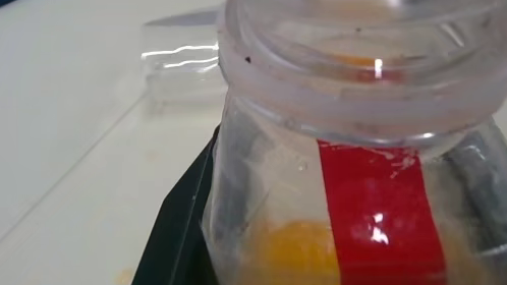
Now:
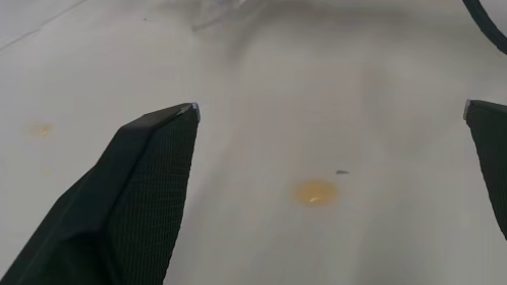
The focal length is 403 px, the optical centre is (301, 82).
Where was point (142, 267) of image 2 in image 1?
on the gripper
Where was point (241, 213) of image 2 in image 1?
out of view
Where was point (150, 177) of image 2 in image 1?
on the gripper
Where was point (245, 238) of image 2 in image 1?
out of view
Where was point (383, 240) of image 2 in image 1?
out of view
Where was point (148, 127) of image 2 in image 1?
on the gripper
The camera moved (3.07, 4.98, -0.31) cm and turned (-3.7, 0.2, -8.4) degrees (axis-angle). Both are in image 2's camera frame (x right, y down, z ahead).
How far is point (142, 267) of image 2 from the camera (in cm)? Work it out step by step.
In image 1: it moves with the camera, so can't triangulate
Depth ~ 6.8 cm
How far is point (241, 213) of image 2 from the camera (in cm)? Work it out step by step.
In image 1: out of view, so can't triangulate
Depth ~ 17.1 cm
